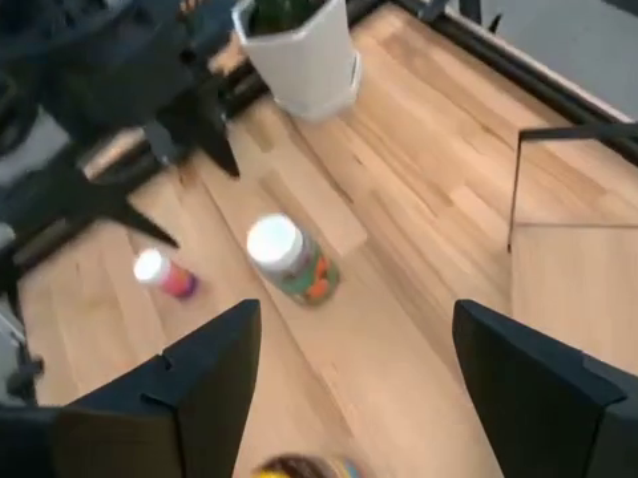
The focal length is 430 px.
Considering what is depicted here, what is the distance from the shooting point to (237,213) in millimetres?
578

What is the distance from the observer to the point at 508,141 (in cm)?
49.0

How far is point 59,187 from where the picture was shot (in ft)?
0.764

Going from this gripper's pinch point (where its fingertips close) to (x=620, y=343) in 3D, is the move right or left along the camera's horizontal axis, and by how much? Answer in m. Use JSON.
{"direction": "right", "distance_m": 0.224}

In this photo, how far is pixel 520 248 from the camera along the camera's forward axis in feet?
1.273

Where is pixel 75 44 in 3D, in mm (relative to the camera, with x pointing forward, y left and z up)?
(206, 117, 93)

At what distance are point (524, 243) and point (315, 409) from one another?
10.13 inches

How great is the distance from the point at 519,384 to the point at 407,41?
0.623m

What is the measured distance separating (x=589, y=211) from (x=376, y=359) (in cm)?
25.9

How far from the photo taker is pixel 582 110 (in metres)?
0.461

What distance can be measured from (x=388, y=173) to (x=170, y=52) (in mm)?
347

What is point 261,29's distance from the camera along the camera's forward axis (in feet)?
1.706

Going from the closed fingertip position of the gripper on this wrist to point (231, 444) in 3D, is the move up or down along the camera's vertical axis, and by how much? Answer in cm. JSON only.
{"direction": "down", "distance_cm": 2.0}

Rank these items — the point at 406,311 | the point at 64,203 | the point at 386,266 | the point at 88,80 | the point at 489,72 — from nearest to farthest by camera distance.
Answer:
the point at 88,80 → the point at 64,203 → the point at 406,311 → the point at 386,266 → the point at 489,72

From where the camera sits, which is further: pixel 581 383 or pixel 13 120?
pixel 13 120

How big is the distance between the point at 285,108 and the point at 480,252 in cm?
34.4

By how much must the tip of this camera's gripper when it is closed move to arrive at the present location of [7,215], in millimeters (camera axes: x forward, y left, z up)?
(108, 169, 32)

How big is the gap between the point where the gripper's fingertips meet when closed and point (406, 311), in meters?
0.349

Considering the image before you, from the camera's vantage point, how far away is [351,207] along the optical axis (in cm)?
52.1

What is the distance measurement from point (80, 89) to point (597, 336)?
39.5 centimetres

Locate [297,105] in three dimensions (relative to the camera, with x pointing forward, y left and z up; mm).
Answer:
(586, 30, 181)

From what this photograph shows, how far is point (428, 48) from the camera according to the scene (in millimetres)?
593

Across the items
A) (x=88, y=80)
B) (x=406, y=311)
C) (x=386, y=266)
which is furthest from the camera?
(x=386, y=266)

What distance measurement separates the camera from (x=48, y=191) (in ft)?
0.750

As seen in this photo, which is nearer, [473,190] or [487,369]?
[487,369]

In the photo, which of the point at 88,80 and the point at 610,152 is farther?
the point at 610,152

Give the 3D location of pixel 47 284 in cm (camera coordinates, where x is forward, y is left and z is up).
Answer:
(64.2, 40.8, -6.9)
